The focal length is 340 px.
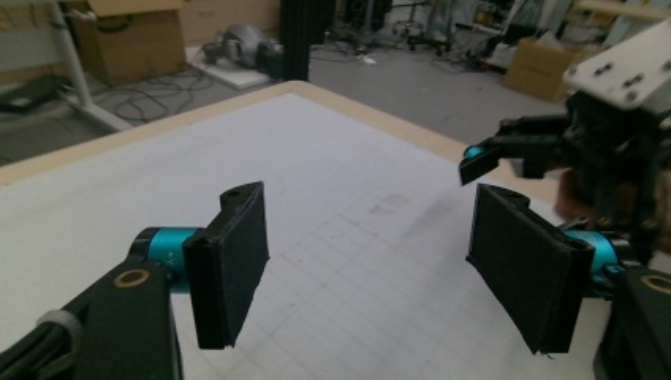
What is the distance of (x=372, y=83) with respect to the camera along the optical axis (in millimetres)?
2539

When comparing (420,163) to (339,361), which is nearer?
(339,361)

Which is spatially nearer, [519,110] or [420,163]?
[420,163]

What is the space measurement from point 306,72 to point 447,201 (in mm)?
1175

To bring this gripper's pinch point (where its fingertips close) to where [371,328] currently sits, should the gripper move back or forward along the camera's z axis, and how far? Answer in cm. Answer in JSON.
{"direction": "forward", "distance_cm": 14.0}

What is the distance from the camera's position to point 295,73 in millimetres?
1414

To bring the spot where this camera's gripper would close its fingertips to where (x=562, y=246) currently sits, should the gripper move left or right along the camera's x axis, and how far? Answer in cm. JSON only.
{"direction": "right", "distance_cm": 3.5}

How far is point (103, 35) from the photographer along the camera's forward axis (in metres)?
1.92

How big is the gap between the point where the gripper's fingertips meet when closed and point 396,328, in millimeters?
176

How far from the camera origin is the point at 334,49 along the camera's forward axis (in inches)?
124.16

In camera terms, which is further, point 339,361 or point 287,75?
point 287,75

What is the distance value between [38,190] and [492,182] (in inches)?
19.90

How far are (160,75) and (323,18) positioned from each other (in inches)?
64.91

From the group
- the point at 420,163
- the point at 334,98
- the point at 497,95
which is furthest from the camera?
the point at 497,95

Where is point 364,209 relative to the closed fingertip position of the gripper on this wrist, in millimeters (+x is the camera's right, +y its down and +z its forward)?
(21, 13, 252)

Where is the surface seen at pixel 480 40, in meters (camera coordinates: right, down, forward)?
(1.454, -1.506, 3.434)

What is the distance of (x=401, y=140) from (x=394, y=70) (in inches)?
100.44

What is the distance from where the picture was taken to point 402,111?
2186mm

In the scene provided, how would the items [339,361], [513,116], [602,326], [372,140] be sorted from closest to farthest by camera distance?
[339,361]
[602,326]
[372,140]
[513,116]

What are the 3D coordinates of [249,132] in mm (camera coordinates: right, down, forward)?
(-120, -80, 476)

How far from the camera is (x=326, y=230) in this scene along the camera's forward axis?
334 millimetres

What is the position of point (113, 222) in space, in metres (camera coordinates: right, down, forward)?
(-0.204, 0.030, 0.313)

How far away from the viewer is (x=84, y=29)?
6.372 feet

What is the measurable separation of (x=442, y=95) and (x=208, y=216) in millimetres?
2433

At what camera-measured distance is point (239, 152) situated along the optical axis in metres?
0.43

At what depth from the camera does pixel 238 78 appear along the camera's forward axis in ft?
7.43

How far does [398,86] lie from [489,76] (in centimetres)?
99.6
